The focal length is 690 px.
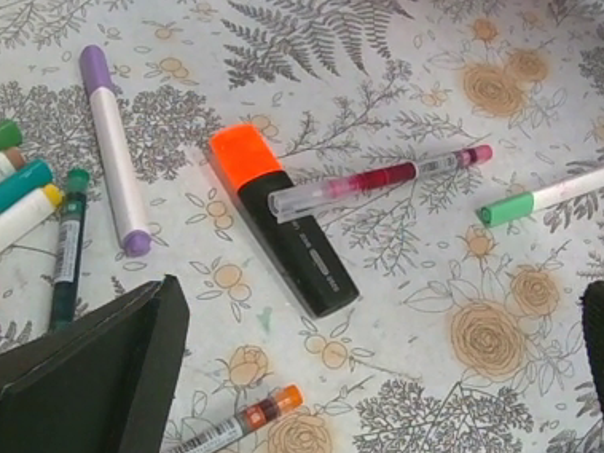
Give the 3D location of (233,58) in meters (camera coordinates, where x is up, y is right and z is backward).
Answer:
(0.096, -0.038, -0.396)

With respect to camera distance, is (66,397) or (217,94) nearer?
(66,397)

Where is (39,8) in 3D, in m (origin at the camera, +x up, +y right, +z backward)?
(0.119, -0.142, -0.389)

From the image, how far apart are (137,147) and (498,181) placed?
196mm

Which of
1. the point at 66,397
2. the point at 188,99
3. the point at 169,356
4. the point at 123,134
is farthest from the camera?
the point at 188,99

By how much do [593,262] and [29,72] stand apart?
0.315m

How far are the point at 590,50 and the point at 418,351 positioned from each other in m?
0.279

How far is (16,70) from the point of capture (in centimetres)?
36.4

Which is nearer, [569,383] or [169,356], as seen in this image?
[169,356]

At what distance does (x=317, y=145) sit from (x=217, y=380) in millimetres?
139

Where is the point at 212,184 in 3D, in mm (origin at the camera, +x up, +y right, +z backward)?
(21, -43, -349)

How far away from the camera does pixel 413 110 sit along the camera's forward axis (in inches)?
15.78

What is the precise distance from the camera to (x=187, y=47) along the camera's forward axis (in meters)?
0.394

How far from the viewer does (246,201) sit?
0.333 metres

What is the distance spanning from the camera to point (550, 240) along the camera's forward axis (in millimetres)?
368

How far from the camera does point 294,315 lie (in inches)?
12.53

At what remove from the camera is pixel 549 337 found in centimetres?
33.5

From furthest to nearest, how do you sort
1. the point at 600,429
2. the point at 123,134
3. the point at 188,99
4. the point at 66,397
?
1. the point at 188,99
2. the point at 123,134
3. the point at 600,429
4. the point at 66,397

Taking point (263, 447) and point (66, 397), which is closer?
point (66, 397)

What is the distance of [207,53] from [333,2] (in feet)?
0.317

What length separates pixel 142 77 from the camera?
376 mm

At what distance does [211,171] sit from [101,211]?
0.056 meters

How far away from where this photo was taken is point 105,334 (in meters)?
0.114
